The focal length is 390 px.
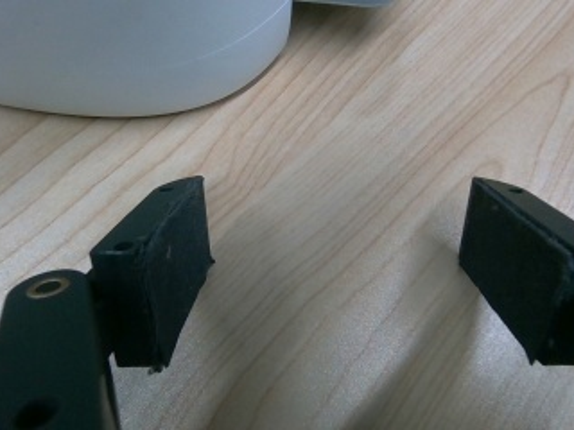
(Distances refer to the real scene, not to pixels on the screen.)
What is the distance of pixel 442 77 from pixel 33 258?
136mm

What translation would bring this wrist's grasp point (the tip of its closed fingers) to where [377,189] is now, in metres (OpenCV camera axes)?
(0.010, -0.010, 0.001)

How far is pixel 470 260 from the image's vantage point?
94mm

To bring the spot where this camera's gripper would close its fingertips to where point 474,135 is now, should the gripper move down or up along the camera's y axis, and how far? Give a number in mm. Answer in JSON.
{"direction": "up", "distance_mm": 27}

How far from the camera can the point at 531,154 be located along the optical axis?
11.5cm

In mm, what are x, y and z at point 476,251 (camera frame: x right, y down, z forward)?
(43, 8, 85)

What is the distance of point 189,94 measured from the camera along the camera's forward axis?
0.12 meters

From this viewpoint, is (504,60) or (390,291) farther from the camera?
(504,60)

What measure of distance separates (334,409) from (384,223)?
0.161 feet

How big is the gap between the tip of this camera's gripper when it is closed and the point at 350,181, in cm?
1.2

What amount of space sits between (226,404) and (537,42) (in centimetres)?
15.7

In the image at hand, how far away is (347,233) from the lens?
0.11 metres

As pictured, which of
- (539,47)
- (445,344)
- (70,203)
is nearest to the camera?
(445,344)

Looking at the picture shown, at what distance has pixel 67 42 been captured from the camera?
99 millimetres

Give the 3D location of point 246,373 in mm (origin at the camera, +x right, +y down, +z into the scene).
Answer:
(-9, 37, 92)

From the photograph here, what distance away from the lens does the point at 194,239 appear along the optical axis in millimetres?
87

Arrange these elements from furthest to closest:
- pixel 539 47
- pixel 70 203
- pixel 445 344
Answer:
pixel 539 47 > pixel 70 203 > pixel 445 344

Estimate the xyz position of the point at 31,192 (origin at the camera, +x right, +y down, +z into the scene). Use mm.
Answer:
(-73, -6, 116)

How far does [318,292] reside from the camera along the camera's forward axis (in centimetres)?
10.0

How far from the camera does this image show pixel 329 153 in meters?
0.12

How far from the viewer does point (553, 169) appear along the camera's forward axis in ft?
0.37

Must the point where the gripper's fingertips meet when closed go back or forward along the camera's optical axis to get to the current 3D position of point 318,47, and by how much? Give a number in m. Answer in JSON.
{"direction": "forward", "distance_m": 0.027}

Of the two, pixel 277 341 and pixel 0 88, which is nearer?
pixel 277 341

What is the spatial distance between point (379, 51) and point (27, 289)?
12.4cm

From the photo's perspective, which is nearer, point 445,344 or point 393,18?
point 445,344

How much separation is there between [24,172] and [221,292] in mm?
71

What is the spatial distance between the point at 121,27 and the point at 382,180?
0.08 meters
